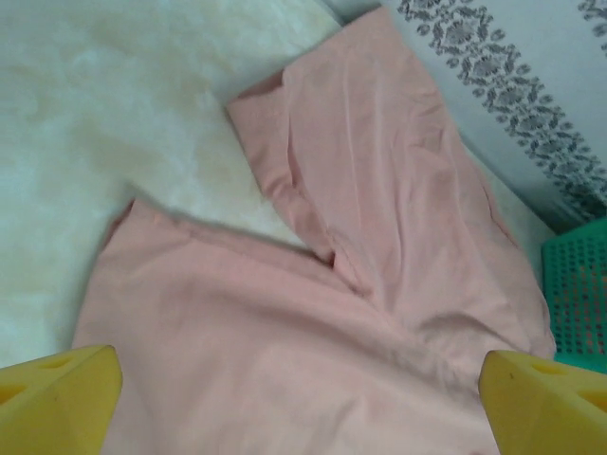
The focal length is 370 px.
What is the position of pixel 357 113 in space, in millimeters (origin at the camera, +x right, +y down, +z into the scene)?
(64, -126, 400)

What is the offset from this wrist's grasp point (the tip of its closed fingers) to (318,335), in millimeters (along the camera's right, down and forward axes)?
(17, 54, 222)

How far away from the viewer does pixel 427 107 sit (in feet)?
1.594

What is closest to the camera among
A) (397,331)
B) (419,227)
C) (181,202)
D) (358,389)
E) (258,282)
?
(181,202)

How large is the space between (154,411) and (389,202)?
0.293 meters

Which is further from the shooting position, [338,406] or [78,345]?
[338,406]

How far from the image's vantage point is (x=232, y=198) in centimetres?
29.3

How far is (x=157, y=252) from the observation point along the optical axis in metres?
0.252

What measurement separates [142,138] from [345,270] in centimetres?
20.3

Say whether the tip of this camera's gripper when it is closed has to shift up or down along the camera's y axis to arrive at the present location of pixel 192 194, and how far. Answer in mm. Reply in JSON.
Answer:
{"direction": "up", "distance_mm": 61}

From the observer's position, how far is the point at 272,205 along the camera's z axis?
31.4 centimetres

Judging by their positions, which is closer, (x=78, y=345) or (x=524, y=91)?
(x=78, y=345)

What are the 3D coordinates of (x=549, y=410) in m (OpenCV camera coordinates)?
(0.048, 0.034, 0.070)

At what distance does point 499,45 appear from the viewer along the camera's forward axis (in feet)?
1.405

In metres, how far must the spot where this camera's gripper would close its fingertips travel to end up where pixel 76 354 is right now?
0.052

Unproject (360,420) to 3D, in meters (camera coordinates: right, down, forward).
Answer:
(0.056, 0.166, 0.325)

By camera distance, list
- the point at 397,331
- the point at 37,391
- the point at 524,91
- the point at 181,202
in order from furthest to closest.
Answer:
the point at 524,91 → the point at 397,331 → the point at 181,202 → the point at 37,391

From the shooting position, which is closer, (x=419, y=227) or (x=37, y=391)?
(x=37, y=391)

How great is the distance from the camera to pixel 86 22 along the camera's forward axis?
0.253m

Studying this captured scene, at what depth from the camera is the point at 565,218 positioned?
67.0cm

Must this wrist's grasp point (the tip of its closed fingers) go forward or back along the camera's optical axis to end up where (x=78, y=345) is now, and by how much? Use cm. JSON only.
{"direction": "forward", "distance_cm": 12.1}

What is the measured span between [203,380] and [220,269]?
77 mm

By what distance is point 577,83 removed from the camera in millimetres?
444

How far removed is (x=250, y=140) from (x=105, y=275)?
154 mm

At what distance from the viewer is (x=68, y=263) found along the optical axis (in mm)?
220

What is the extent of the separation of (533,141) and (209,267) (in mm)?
512

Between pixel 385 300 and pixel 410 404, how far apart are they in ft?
0.340
